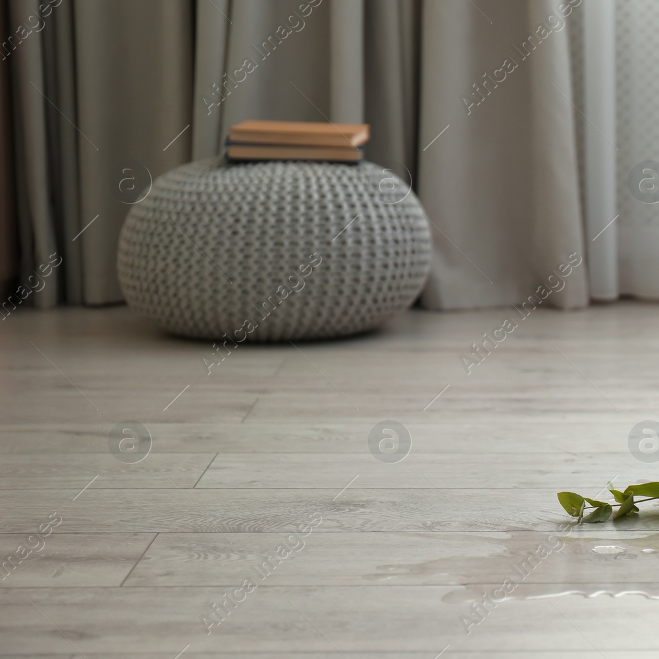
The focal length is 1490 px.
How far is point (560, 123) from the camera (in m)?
2.71
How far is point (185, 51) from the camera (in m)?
2.77
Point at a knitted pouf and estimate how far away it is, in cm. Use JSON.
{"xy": [275, 249], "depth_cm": 227.0}
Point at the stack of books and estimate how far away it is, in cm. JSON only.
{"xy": [296, 142], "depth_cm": 239.5}
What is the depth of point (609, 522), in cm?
143.6
